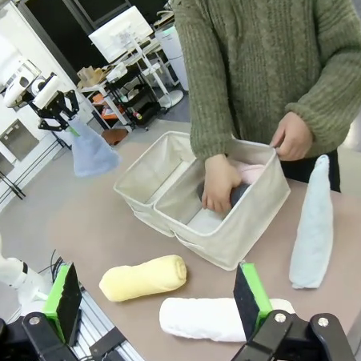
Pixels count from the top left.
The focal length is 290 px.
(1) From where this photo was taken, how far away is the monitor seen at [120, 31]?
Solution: ~127.3 inches
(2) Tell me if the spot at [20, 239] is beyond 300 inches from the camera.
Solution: no
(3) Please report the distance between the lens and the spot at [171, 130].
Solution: ~123.5 inches
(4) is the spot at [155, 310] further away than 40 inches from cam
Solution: no
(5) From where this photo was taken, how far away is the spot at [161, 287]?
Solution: ~26.2 inches
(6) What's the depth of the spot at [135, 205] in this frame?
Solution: ~32.5 inches
